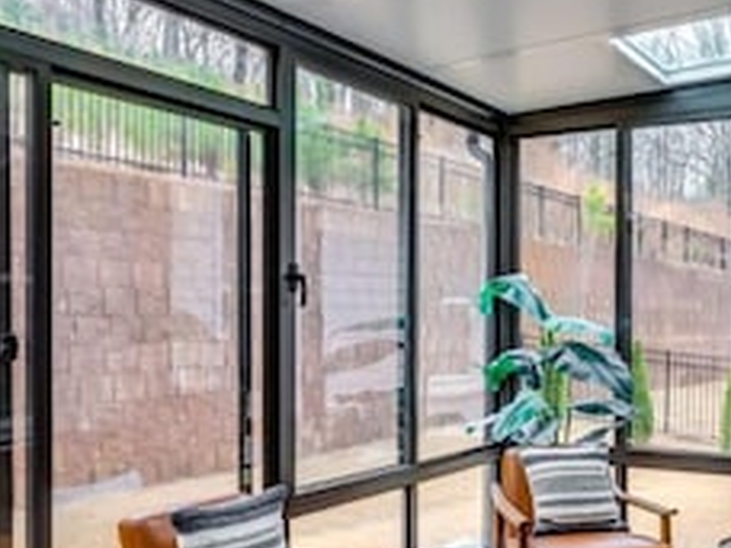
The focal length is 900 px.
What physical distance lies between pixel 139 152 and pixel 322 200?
3.18ft

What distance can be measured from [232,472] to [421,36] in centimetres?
199

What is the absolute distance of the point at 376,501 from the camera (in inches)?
170

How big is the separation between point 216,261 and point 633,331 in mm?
2395

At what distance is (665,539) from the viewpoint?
3706 millimetres

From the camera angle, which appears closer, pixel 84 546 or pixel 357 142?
pixel 84 546

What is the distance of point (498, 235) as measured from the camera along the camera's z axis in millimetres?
5217

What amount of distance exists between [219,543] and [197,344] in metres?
0.80

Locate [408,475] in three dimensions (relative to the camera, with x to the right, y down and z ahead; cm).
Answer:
(24, 101, 443)

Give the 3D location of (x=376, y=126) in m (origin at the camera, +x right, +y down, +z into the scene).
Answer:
(0.09, -0.69, 4.42)

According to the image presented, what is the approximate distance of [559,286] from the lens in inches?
201

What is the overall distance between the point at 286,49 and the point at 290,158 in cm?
45

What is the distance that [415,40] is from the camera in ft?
13.3

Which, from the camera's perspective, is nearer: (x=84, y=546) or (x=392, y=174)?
(x=84, y=546)

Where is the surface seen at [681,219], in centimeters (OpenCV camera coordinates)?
(172, -29, 469)

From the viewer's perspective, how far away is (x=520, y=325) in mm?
5148

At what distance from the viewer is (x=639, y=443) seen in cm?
474

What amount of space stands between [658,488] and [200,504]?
2.75 meters

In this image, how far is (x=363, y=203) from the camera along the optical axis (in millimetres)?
4308

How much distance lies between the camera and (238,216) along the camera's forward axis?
3646 mm
